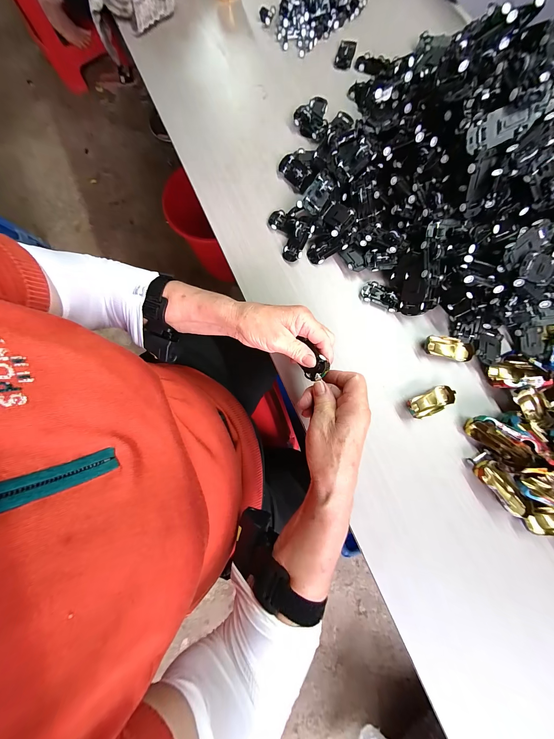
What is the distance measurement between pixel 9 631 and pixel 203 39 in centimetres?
81.2

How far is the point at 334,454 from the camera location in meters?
0.21

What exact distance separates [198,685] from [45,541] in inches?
6.68

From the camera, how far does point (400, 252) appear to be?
1.091 feet

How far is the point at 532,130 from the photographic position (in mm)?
256

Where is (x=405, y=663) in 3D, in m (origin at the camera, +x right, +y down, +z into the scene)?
(0.472, 1.082, 0.875)

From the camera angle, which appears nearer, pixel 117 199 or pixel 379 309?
pixel 379 309

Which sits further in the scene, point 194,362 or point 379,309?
point 194,362

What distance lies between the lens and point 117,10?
444 millimetres

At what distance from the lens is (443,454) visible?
1.045 feet

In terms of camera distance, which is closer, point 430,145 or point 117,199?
point 430,145

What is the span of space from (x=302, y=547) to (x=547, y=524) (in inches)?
12.48

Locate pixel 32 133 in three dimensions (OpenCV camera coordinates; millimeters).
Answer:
(-1244, -1196, 1209)

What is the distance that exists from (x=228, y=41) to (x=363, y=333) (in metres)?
0.62

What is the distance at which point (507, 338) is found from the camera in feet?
1.11

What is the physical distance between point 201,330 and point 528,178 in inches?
16.97

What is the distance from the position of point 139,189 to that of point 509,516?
5.399ft

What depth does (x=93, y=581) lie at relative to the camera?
0.445ft

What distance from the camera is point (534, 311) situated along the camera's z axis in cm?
33.3

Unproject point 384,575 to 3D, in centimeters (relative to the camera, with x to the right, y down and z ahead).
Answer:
(13.2, 25.2, 29.2)

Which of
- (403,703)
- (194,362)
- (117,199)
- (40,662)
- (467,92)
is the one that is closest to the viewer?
(40,662)

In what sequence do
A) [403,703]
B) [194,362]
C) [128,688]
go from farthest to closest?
[403,703] > [194,362] > [128,688]

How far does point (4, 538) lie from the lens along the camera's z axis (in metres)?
0.12
